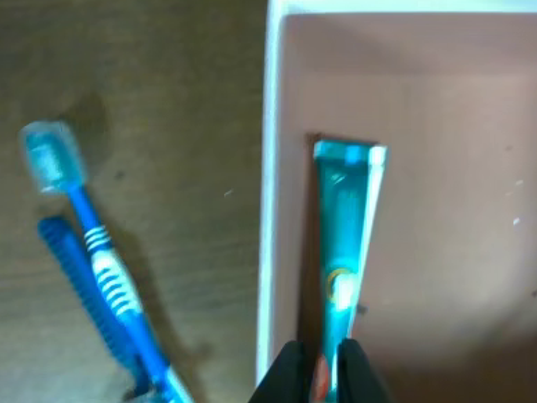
Starting from the centre of the picture, which direction leads away from the blue-and-white toothbrush at pixel [56, 164], right or left?
[a] left [b] right
[b] right
For someone being photographed and looking back at this camera, is the blue-and-white toothbrush at pixel [56, 164] on their left or right?
[a] left [b] right
[b] right
